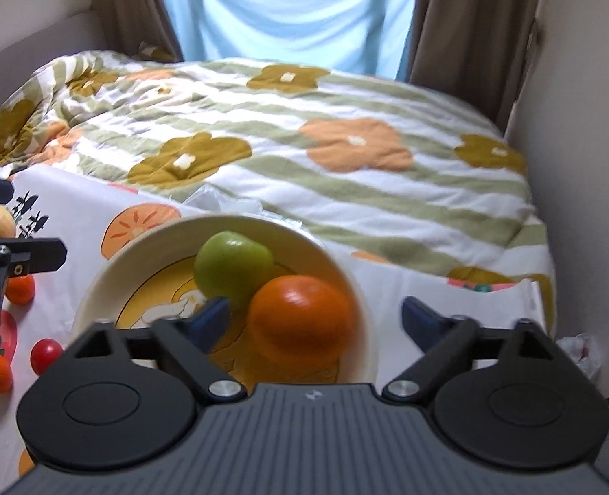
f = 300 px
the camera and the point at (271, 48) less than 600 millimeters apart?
No.
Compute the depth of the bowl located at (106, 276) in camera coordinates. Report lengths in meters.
That's 0.191 meters.
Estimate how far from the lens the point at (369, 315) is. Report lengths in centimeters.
It's 18.0 centimeters away.
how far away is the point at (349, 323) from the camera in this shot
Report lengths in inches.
Around 6.6 inches.
